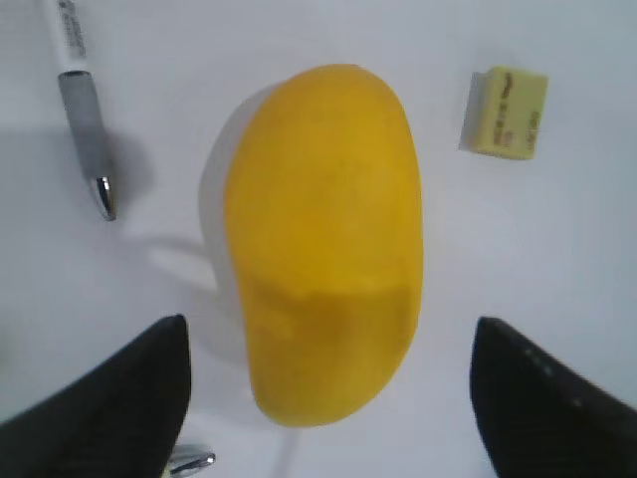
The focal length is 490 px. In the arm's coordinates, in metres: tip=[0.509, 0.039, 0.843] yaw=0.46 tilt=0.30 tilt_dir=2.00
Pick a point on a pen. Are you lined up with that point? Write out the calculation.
Pen: at (82, 109)
Where the gripper would land: (327, 335)
Error right in the picture: about -0.088 m
Error up in the picture: about 0.070 m
Picture right, in the arm's axes = (cos(yaw), sin(yaw)) = (cos(0.46), sin(0.46)) = (0.896, 0.444)
Picture up, in the arm's axes = (-sin(yaw), cos(yaw)) = (-0.444, 0.896)
Move = error right * picture right + error up * picture up = -0.088 * (0.896, 0.444) + 0.070 * (-0.444, 0.896) = (-0.110, 0.024) m
Goal = tip + move = (0.509, 0.039) + (-0.110, 0.024) = (0.399, 0.063) m
Distance to move = sqrt((-0.110)^2 + 0.024^2) = 0.113 m
Lined up (within 0.02 m)? 0.113 >= 0.02, so no
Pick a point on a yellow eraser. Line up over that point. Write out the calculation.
Yellow eraser: at (507, 112)
Where the gripper would land: (327, 335)
Error right in the picture: about 0.068 m
Error up in the picture: about 0.071 m
Picture right, in the arm's axes = (cos(yaw), sin(yaw)) = (cos(0.46), sin(0.46)) = (0.896, 0.444)
Picture up, in the arm's axes = (-sin(yaw), cos(yaw)) = (-0.444, 0.896)
Move = error right * picture right + error up * picture up = 0.068 * (0.896, 0.444) + 0.071 * (-0.444, 0.896) = (0.029, 0.094) m
Goal = tip + move = (0.509, 0.039) + (0.029, 0.094) = (0.538, 0.133) m
Distance to move = sqrt(0.029^2 + 0.094^2) = 0.098 m
Lined up already (within 0.02 m)? 0.098 >= 0.02, so no
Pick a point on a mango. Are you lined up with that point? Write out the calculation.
Mango: at (323, 238)
Where the gripper would land: (327, 335)
Error right in the picture: about -0.001 m
Error up in the picture: about 0.029 m
Picture right, in the arm's axes = (cos(yaw), sin(yaw)) = (cos(0.46), sin(0.46)) = (0.896, 0.444)
Picture up, in the arm's axes = (-sin(yaw), cos(yaw)) = (-0.444, 0.896)
Move = error right * picture right + error up * picture up = -0.001 * (0.896, 0.444) + 0.029 * (-0.444, 0.896) = (-0.014, 0.026) m
Goal = tip + move = (0.509, 0.039) + (-0.014, 0.026) = (0.495, 0.065) m
Distance to move = sqrt((-0.014)^2 + 0.026^2) = 0.030 m
Lined up (within 0.02 m)? 0.030 >= 0.02, so no
